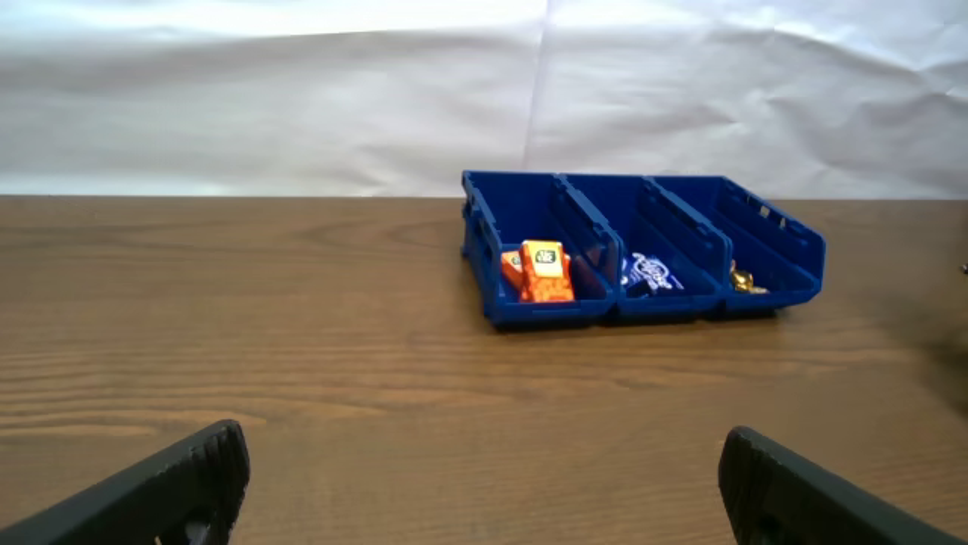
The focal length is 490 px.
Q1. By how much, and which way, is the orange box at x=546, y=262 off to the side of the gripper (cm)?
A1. 4.1 centimetres to the right to line up with the orange box at x=546, y=262.

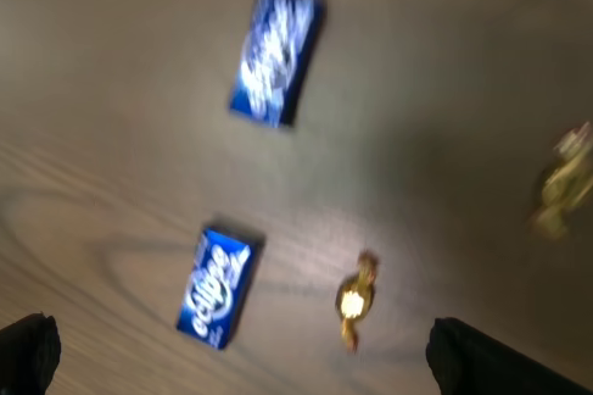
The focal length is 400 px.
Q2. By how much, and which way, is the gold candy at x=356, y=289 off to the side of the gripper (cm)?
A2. 6.5 centimetres to the right to line up with the gold candy at x=356, y=289.

